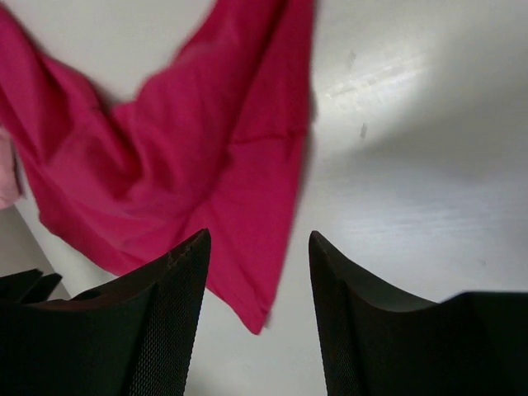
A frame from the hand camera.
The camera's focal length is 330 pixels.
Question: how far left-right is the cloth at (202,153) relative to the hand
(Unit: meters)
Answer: Left by 0.041 meters

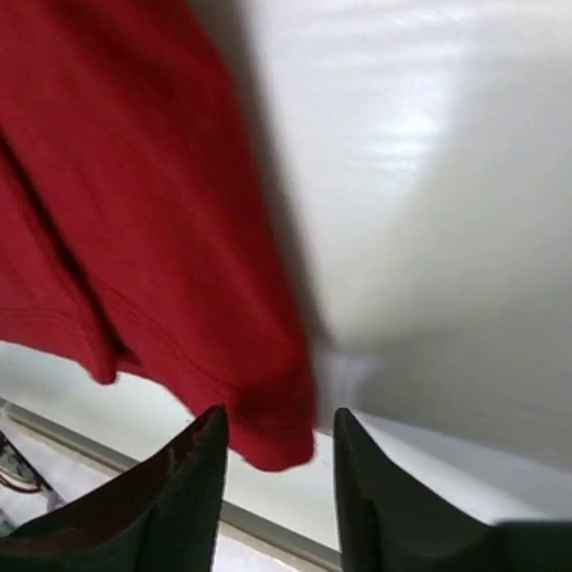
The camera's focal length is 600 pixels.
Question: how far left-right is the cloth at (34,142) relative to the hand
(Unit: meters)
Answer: Left by 0.059 meters

